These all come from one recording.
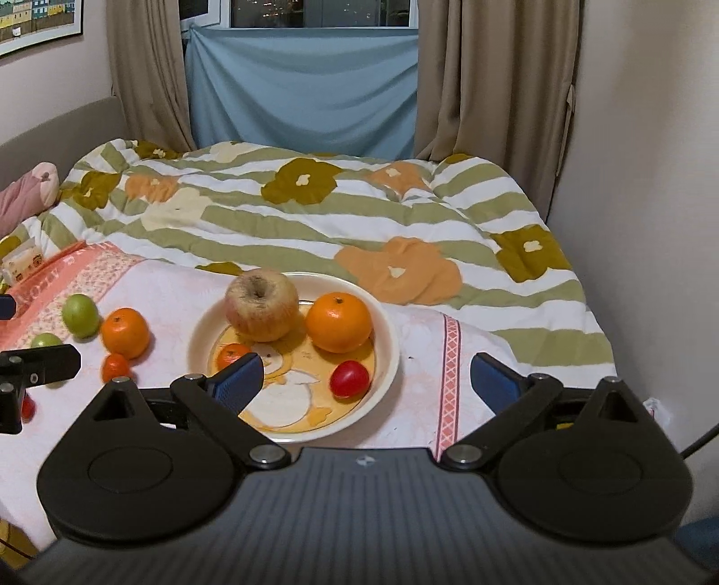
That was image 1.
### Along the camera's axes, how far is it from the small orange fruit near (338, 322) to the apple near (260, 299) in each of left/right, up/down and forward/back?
left: 7.0 cm; up: 2.0 cm; back: 0.4 cm

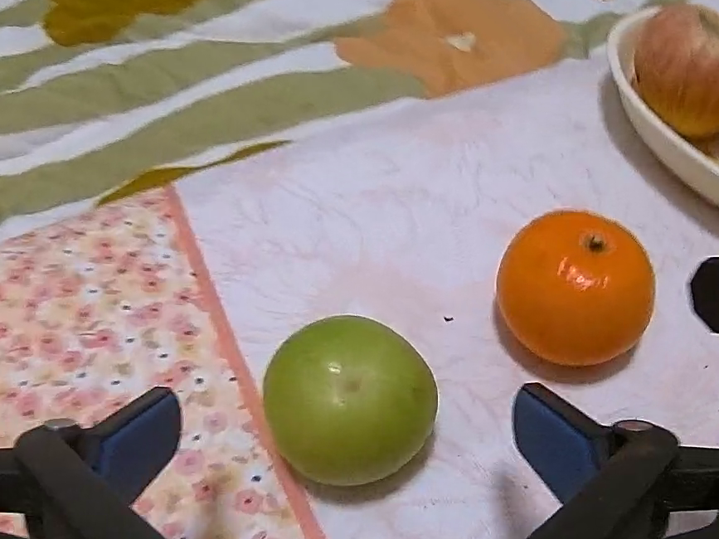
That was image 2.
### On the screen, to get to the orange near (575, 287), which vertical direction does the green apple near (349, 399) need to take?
up

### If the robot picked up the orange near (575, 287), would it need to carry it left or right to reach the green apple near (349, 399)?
left

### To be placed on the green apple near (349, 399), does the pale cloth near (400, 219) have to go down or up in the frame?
down

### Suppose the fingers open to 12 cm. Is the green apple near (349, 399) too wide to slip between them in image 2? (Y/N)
N

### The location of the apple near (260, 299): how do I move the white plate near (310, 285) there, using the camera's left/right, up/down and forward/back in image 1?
left: 3.4 cm; down: 1.1 cm; back: 7.4 cm

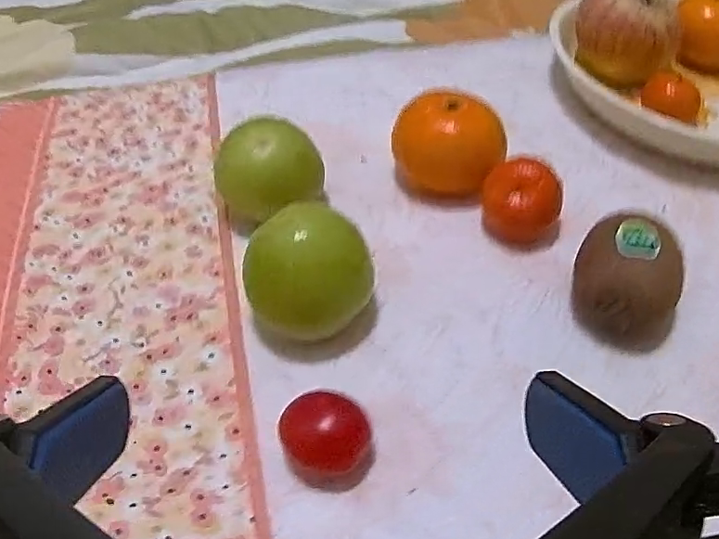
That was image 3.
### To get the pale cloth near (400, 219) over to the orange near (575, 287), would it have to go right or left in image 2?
right

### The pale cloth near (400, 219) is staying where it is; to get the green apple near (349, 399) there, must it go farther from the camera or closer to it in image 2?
farther

